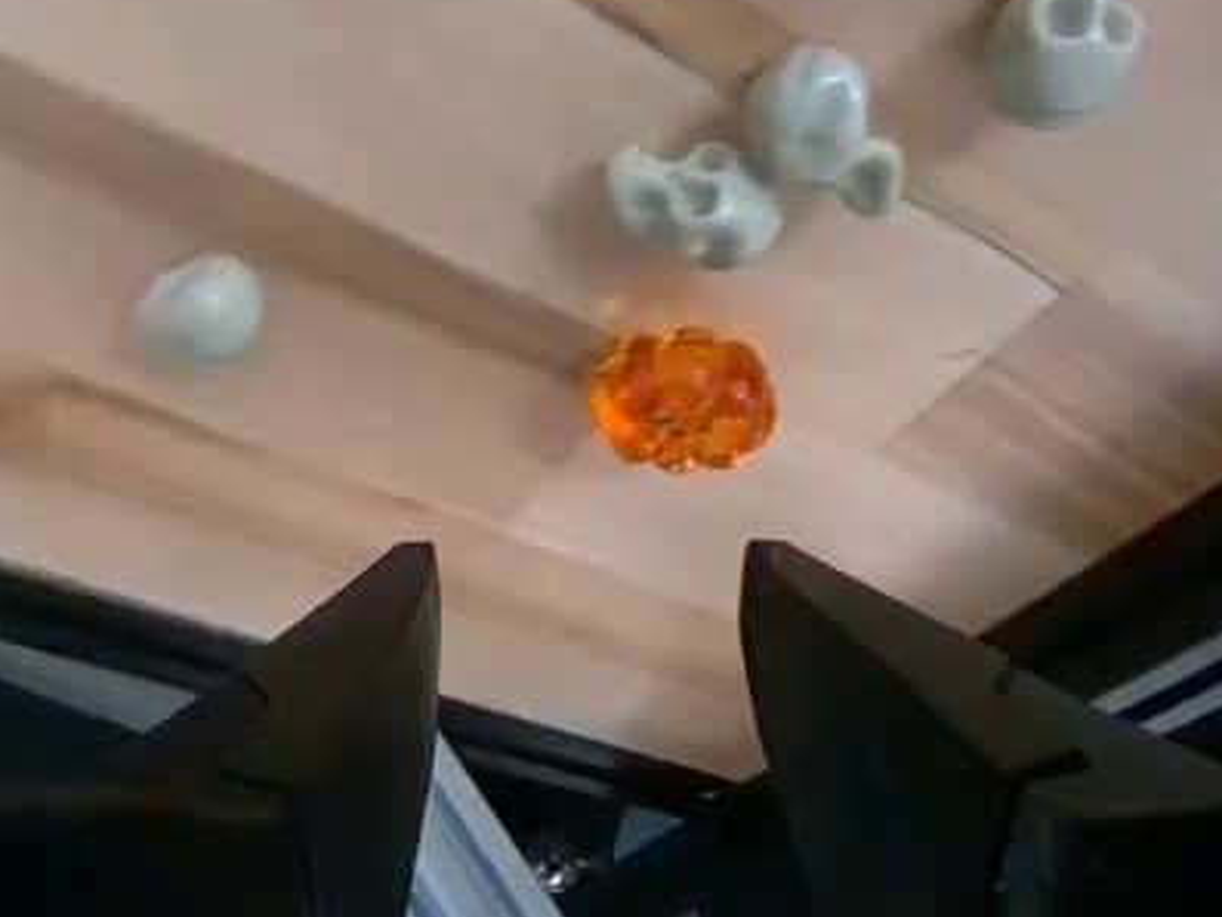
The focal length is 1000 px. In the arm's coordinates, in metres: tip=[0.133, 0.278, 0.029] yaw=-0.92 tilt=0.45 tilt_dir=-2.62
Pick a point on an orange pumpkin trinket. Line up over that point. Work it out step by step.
Orange pumpkin trinket: pixel (680, 396)
Spot straight below the gripper: (606, 418)
Offset right in the picture ≈ 0.009 m
Offset up in the picture ≈ 0.004 m
Picture right, in the arm's axes = (cos(yaw), sin(yaw)) = (cos(-0.92), sin(-0.92)) = (0.606, -0.796)
Picture up, in the arm's axes = (-sin(yaw), cos(yaw)) = (0.796, 0.606)
Move = offset right · picture right + offset up · picture up = 0.009 · (0.606, -0.796) + 0.004 · (0.796, 0.606) = (0.009, -0.005) m
Target = tip + move = (0.133, 0.278) + (0.009, -0.005) = (0.142, 0.273) m
Distance to move = √(0.009² + (-0.005)²) = 0.010 m
Already lined up (within 0.02 m)? 0.010 < 0.02, so yes
